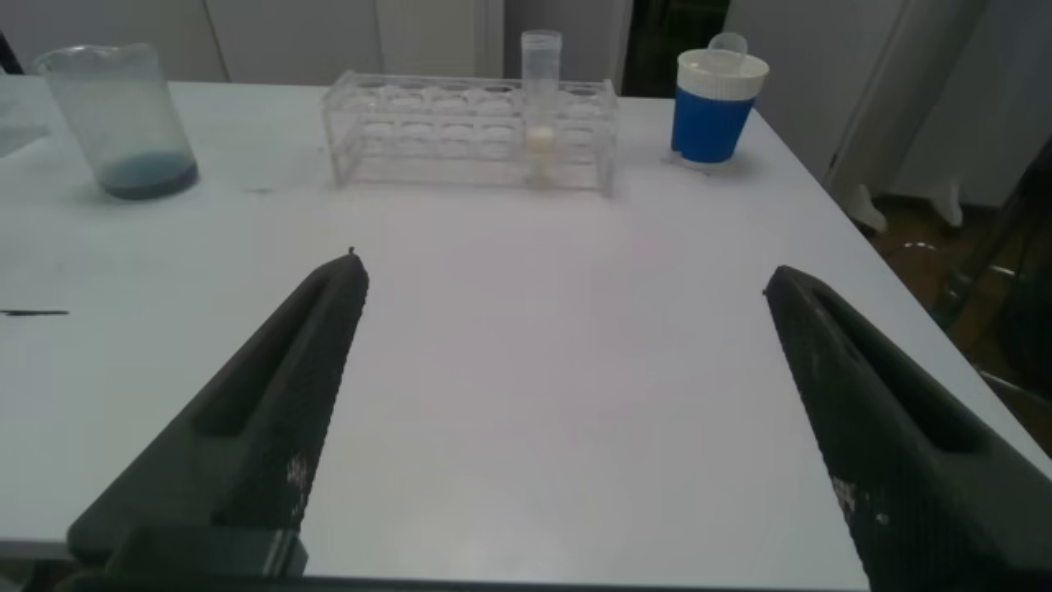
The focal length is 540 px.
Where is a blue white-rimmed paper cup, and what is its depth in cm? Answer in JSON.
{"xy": [714, 92], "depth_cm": 45.2}
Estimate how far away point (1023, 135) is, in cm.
160.9
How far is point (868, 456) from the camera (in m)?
0.084
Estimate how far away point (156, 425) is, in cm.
26.8
